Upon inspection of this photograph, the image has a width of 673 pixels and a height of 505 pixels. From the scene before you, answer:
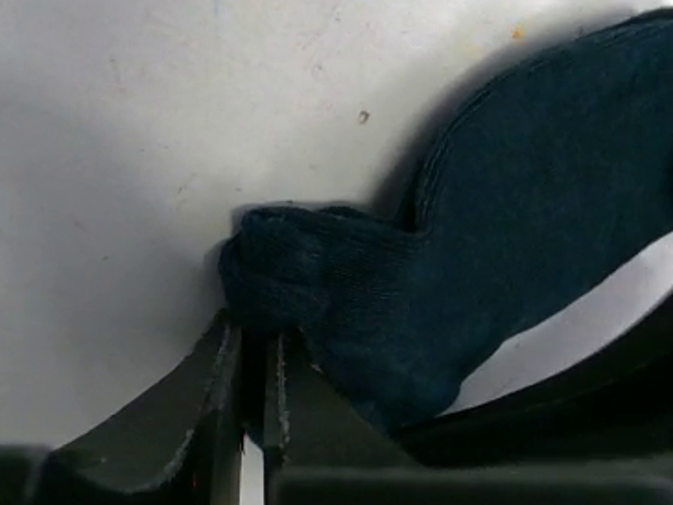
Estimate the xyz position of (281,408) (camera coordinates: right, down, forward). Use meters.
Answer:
(-0.007, 0.020, 0.093)

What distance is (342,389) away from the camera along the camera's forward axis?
0.537ft

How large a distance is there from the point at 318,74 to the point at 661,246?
6.55 inches

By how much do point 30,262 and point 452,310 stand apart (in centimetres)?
9.7

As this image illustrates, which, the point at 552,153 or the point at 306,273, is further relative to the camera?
the point at 552,153

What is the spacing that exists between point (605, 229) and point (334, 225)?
0.283 feet

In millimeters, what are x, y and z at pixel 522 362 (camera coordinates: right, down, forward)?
(59, 35, 234)

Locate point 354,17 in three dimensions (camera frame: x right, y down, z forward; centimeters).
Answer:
(0.3, -4.4, 13.6)

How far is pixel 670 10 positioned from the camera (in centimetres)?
17.9

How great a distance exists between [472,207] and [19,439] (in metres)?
0.107

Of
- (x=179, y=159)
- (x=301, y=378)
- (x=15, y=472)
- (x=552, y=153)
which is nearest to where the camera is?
(x=15, y=472)

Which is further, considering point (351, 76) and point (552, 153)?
point (552, 153)

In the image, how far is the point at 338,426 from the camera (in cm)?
8.7

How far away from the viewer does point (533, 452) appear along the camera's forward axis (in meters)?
0.177

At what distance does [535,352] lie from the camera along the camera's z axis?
0.236 meters

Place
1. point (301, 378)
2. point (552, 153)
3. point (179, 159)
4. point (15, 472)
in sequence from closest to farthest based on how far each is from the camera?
point (15, 472)
point (301, 378)
point (179, 159)
point (552, 153)

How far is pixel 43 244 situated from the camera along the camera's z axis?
0.120 metres

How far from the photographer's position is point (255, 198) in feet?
0.465

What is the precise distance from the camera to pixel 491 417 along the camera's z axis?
0.193 meters

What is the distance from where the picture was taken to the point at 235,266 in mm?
140

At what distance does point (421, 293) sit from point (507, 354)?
0.243 feet

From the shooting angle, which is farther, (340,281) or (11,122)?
(340,281)
